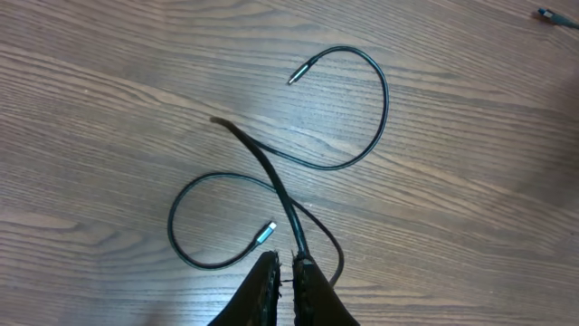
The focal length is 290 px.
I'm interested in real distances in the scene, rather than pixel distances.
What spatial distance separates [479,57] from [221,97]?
0.328 m

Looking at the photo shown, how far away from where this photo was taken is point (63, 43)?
11.76 inches

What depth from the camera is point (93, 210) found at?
12.42 inches

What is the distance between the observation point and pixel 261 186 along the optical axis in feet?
1.121

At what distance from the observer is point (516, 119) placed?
0.386 metres

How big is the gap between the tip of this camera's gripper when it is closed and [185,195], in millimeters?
261

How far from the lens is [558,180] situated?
0.404 m

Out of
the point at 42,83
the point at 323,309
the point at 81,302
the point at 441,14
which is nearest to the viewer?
the point at 323,309

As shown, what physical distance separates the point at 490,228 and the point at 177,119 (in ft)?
1.388

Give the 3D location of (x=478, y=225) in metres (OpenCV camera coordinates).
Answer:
(0.251, 0.082, 0.390)

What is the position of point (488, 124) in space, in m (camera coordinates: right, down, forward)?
(0.260, -0.051, 0.381)

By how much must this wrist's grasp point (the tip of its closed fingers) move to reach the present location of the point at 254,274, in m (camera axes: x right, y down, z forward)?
(-0.008, -0.005, -0.019)

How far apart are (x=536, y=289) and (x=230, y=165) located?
45.9 centimetres

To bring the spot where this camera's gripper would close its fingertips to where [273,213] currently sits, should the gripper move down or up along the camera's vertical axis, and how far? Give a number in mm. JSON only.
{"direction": "down", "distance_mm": 25}

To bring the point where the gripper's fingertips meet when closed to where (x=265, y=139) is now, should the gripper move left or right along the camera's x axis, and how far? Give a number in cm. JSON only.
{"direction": "left", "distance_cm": 2.7}

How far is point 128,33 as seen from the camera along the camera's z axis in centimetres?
30.7

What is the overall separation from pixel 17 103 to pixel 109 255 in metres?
0.182

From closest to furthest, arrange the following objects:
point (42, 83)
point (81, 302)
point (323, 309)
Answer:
point (323, 309) → point (42, 83) → point (81, 302)

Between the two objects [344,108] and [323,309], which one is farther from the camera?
[344,108]

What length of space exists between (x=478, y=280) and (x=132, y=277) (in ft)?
1.443

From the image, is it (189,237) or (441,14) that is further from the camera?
(441,14)

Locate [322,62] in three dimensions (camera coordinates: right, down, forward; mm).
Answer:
(37, -117, 341)

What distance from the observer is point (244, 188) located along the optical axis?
0.339 m

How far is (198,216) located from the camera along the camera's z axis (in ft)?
1.093

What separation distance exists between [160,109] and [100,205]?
0.122 metres

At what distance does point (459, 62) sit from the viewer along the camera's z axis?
14.47 inches

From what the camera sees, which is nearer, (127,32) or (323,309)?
(323,309)
